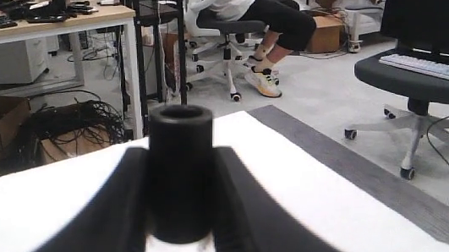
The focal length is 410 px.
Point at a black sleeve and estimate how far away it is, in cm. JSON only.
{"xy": [180, 134], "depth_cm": 10.6}
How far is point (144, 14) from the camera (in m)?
2.239
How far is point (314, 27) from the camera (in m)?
2.706
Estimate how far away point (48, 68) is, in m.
3.410
